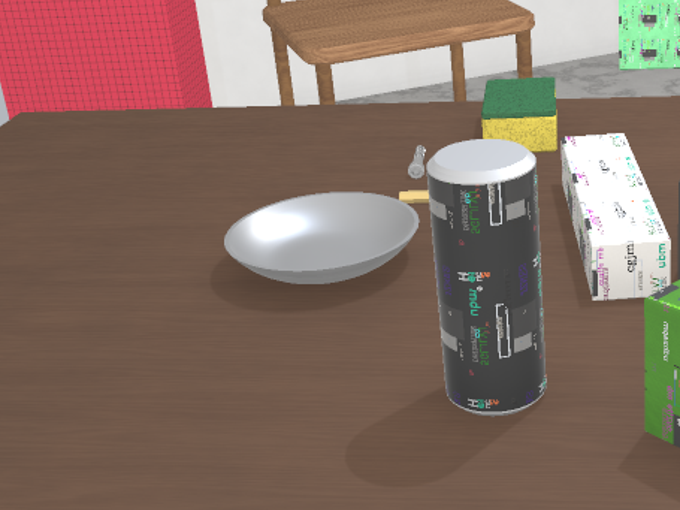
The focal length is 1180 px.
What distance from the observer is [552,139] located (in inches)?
36.71

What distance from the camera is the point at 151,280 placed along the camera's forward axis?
798 mm

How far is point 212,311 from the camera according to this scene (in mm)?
745

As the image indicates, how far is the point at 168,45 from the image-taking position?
2.139 metres

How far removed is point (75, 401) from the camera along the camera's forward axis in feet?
2.177
